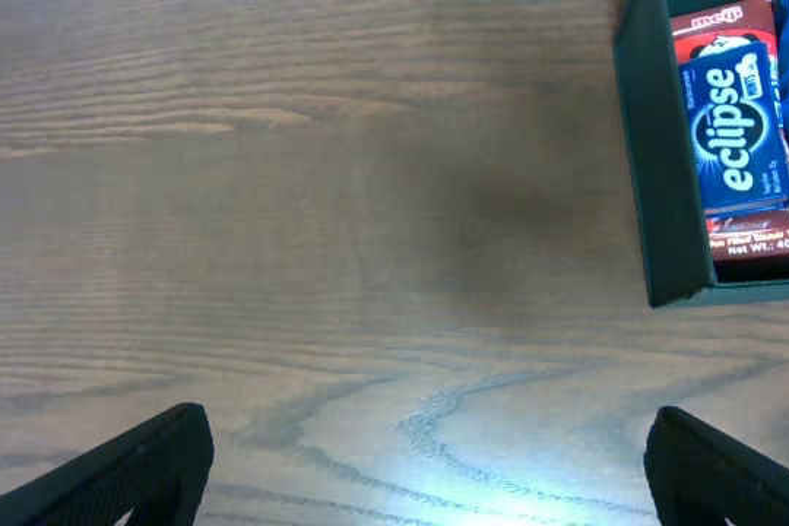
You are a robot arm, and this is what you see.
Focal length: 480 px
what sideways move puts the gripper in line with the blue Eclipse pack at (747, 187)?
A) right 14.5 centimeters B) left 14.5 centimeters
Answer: A
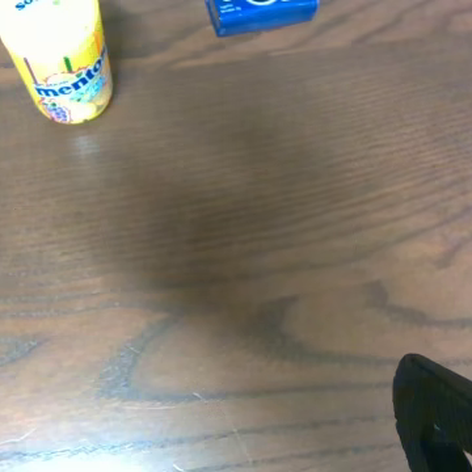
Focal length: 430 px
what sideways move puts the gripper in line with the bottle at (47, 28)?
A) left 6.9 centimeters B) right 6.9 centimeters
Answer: A
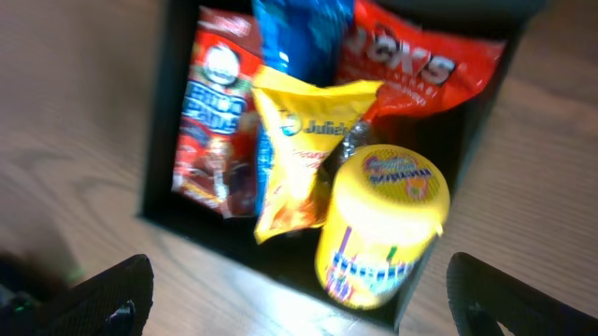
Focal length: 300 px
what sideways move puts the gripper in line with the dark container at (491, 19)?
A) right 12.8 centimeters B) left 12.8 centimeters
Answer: A
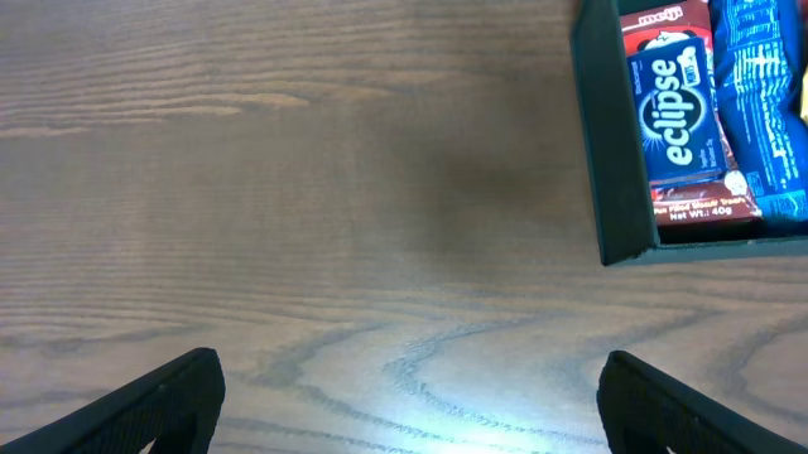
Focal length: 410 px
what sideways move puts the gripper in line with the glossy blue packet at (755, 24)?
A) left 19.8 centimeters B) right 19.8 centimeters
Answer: B
